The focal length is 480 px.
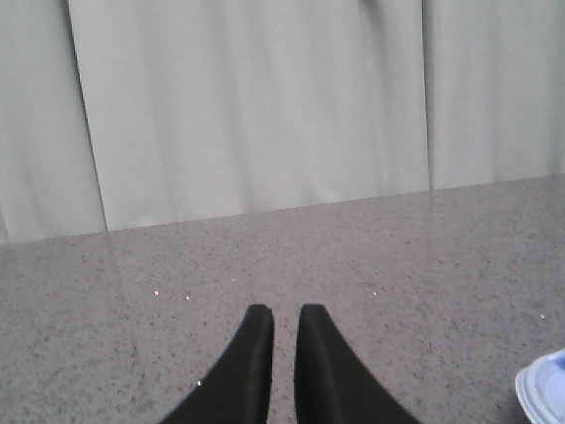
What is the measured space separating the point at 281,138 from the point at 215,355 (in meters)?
0.347

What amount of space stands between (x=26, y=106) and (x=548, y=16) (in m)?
0.661

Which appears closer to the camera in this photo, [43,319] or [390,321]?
[390,321]

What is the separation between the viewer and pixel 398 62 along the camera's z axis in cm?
60.9

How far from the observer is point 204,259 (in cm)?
51.9

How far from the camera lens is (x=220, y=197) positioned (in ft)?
2.090

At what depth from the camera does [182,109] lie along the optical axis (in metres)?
0.590

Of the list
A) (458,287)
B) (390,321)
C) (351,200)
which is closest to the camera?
(390,321)

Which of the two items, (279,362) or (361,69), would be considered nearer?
(279,362)

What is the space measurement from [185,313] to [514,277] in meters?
0.289

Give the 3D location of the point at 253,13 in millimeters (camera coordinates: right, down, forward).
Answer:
(-35, -243, 593)

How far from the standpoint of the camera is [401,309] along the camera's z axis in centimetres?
39.8

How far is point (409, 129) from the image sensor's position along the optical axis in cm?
63.8

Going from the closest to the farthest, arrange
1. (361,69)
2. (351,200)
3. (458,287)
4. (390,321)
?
(390,321) < (458,287) < (361,69) < (351,200)

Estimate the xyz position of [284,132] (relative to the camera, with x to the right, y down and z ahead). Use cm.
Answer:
(0.3, -10.5, 63.7)

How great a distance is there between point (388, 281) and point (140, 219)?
1.109ft

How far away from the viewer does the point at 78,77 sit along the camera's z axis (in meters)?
0.564

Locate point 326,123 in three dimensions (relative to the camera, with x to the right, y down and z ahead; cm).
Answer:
(5.7, -11.4, 62.6)

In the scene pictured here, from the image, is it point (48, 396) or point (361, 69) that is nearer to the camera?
point (48, 396)

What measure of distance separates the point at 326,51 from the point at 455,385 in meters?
0.420

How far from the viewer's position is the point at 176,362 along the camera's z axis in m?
0.360

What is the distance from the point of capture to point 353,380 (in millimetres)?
82

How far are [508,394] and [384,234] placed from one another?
257mm
